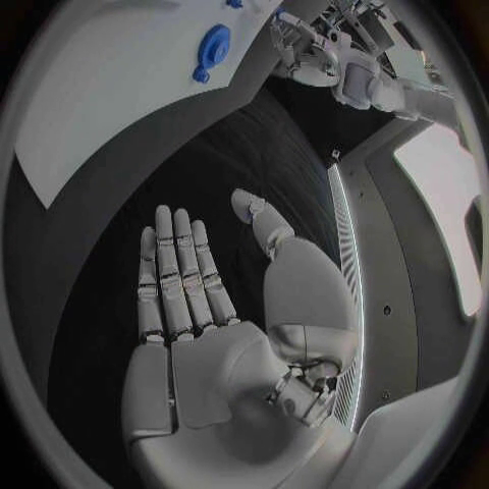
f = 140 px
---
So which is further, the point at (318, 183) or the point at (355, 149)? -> That would be the point at (355, 149).
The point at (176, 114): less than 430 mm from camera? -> Yes.
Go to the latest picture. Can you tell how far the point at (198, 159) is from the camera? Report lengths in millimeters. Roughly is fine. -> It's roughly 699 mm from the lens.
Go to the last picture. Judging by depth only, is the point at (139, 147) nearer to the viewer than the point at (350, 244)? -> Yes.
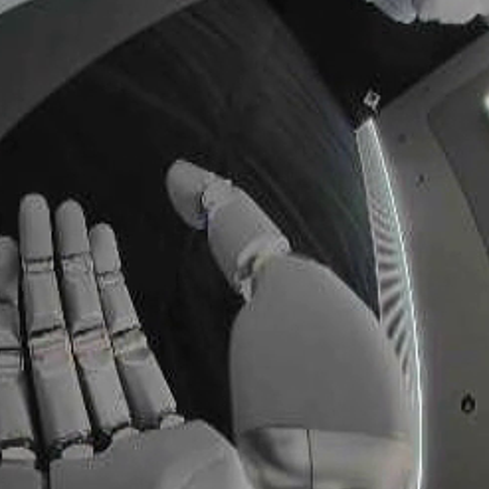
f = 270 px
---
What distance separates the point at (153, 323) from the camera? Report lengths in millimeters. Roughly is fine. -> Roughly 540 mm.
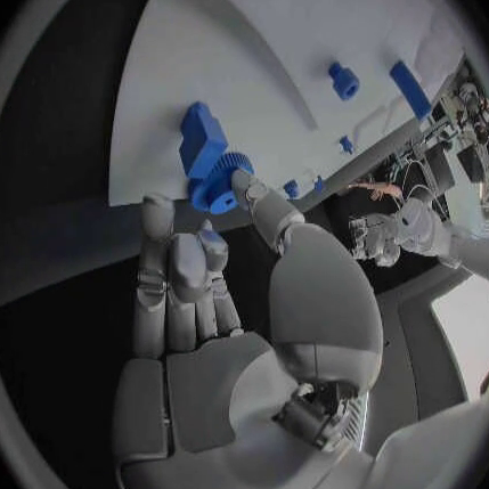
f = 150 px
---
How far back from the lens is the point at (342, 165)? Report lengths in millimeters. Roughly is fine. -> Maybe 281 mm.
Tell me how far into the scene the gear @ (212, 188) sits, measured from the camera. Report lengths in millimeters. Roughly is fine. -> 121 mm or so.
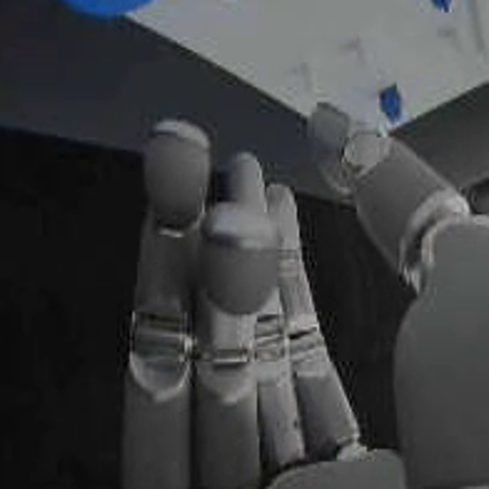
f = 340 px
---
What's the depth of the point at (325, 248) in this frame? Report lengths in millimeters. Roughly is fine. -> I'd say 1105 mm.
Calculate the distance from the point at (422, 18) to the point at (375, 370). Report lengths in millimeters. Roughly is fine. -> It comes to 1134 mm.
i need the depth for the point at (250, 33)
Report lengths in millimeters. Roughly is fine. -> The depth is 200 mm.
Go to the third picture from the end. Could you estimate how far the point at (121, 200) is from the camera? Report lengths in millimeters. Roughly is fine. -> 591 mm or so.
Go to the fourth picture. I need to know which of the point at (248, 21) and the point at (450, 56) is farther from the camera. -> The point at (450, 56) is more distant.
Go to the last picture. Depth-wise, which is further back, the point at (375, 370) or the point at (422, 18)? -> The point at (375, 370) is the farther one.
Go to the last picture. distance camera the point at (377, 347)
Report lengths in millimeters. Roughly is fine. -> Maybe 1202 mm.
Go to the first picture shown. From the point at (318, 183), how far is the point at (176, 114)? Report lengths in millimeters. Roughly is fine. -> approx 2211 mm
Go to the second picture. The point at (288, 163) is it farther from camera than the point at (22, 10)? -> Yes.
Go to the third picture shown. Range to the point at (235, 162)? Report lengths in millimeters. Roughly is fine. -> Its depth is about 115 mm.
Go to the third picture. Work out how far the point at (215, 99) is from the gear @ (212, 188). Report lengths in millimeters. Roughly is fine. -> The distance is about 60 mm.
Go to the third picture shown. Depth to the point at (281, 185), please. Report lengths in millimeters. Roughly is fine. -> It's 230 mm away.
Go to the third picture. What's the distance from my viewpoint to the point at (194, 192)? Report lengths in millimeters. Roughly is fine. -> The camera is 118 mm from the point at (194, 192).
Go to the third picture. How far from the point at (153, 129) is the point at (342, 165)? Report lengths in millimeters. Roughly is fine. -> 354 mm or so.
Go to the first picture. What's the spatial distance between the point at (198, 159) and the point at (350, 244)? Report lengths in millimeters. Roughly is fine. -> roughly 2095 mm
